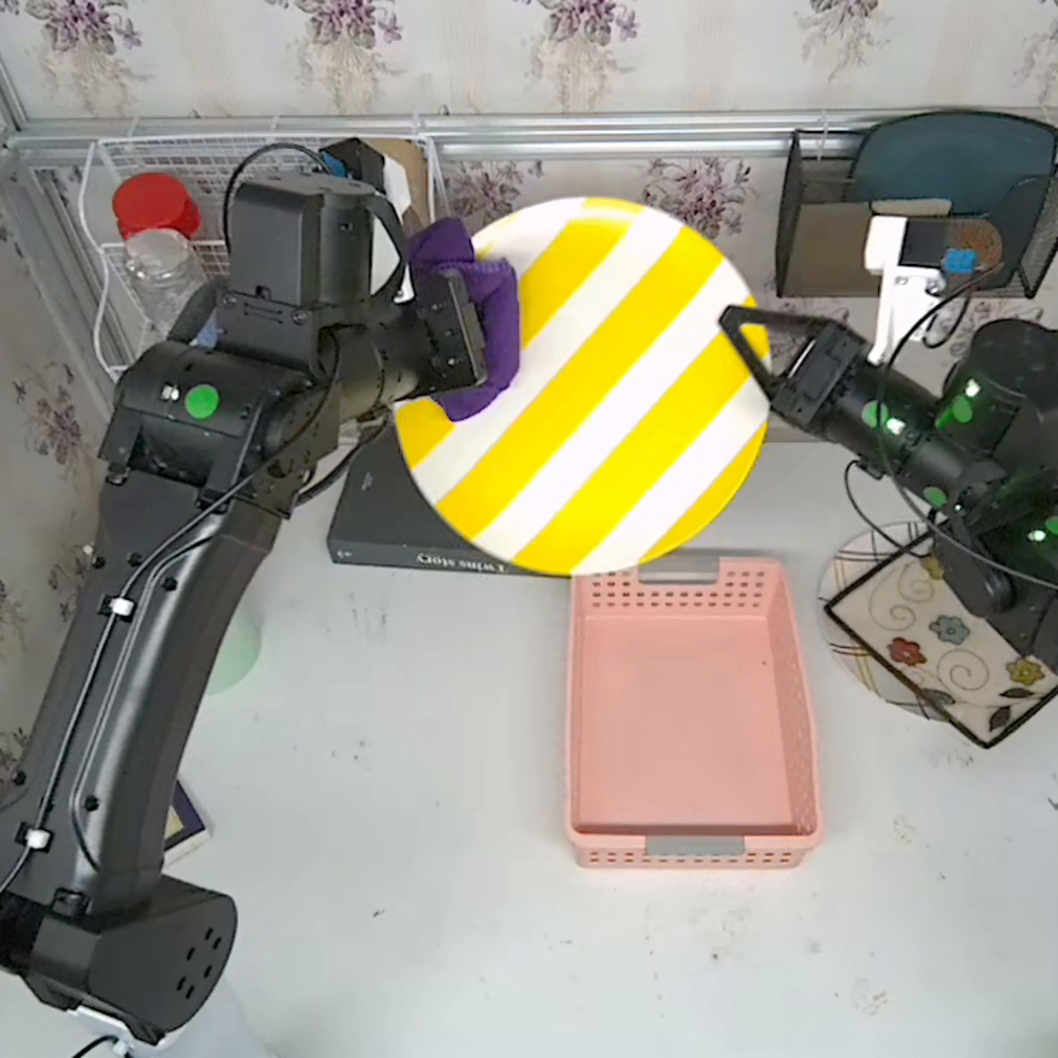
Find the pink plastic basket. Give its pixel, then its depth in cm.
(672, 657), 103.8 cm
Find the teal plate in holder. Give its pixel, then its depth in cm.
(979, 168), 93.9 cm
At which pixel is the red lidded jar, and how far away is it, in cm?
(139, 202), 92.8 cm
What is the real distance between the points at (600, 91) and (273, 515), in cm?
66.5
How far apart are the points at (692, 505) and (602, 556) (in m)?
0.07
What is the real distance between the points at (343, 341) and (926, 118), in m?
0.62
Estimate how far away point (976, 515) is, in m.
0.58
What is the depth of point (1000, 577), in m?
0.56
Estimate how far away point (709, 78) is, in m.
0.96
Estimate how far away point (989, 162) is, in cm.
93.9
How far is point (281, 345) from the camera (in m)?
0.48
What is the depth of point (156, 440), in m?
0.45
